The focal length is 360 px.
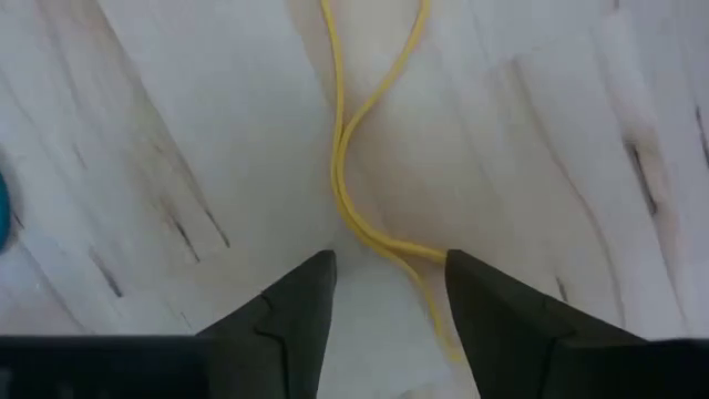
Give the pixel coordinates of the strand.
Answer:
[427,254]

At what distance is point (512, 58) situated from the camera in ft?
0.325

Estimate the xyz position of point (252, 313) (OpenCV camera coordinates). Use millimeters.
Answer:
(-19, 21, 66)

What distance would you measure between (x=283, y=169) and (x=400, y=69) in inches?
1.67

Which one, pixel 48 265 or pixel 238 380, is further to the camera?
pixel 48 265

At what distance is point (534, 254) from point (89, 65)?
136mm

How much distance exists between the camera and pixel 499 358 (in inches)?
2.95

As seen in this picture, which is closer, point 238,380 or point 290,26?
point 238,380

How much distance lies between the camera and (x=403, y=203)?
0.105 m

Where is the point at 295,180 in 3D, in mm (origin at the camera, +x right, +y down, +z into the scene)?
(-17, -6, 102)

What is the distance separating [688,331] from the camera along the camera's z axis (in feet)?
0.398

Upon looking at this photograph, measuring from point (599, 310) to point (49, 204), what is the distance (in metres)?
0.170

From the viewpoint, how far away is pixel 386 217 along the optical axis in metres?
0.106

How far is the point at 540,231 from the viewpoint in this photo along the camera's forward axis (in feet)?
0.361

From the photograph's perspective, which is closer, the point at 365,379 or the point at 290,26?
the point at 290,26

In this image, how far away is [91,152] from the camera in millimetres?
96

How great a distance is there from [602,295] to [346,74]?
10.7 cm

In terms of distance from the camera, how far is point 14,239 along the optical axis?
0.099m
